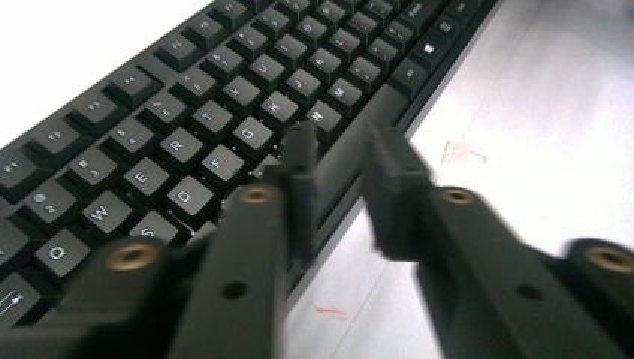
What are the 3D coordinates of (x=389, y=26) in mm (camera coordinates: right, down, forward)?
(41, -87, 184)

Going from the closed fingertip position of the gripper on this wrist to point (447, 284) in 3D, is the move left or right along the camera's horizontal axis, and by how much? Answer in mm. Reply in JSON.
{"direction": "right", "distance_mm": 21}

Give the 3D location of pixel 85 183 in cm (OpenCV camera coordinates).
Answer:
(-9.0, 0.1, 12.5)

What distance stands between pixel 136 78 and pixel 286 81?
6.9 cm

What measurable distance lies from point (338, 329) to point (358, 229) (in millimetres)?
44

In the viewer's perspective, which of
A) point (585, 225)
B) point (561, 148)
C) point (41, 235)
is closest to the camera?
point (41, 235)

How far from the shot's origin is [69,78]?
16.9 centimetres

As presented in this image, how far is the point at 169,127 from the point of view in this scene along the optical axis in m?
0.140

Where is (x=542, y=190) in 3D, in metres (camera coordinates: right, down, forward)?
(0.121, 0.006, 0.174)

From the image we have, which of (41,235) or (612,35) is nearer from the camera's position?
(41,235)

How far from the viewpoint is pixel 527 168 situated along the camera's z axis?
7.03 inches

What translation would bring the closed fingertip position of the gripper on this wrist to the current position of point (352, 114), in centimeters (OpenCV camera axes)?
(1.2, -2.7, 5.1)

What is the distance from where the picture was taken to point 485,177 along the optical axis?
0.567 ft

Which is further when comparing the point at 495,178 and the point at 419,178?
the point at 495,178

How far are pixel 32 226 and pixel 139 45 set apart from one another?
0.375 ft

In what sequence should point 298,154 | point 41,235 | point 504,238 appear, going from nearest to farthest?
point 504,238 < point 298,154 < point 41,235

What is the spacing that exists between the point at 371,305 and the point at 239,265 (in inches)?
3.67

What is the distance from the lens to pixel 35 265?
0.377ft

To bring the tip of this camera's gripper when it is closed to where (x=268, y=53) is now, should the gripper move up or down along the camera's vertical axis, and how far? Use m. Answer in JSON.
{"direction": "up", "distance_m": 0.061}

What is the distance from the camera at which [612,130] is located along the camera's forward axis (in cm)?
19.9

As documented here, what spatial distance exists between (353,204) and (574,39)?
0.732ft

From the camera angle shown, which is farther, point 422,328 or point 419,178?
point 422,328

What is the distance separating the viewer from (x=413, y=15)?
191mm

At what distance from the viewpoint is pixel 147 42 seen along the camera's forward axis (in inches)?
7.32

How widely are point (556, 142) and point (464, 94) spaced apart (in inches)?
2.36

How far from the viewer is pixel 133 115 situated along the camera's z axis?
0.466 ft

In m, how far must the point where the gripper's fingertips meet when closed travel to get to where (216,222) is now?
0.053
